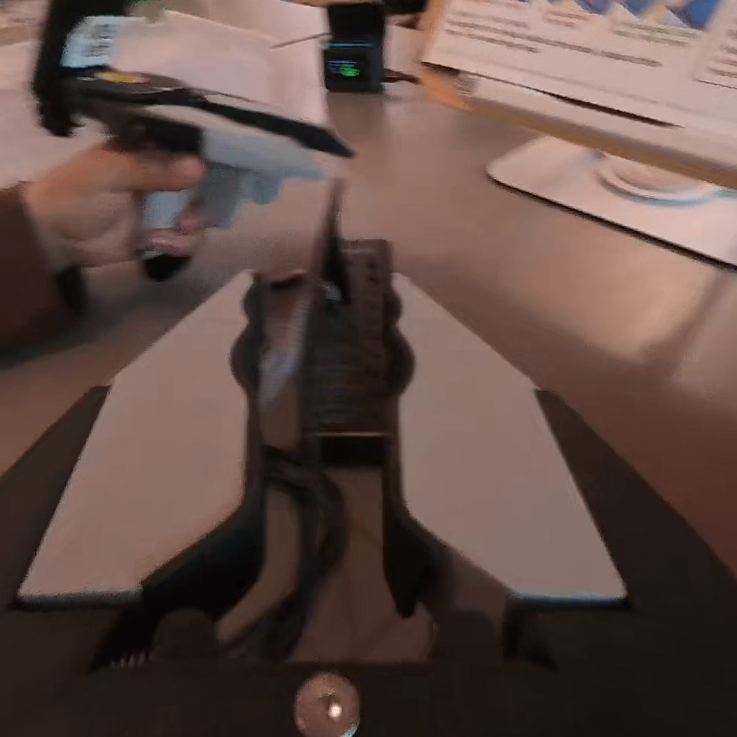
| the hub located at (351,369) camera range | 28.4cm |
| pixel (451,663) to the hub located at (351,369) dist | 22.9cm |
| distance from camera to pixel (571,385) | 30.7cm |
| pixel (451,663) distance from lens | 5.8cm |
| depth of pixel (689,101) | 31.6cm |
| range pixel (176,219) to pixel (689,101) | 30.8cm |
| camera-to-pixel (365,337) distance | 30.1cm |
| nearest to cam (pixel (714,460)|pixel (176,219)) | pixel (714,460) |
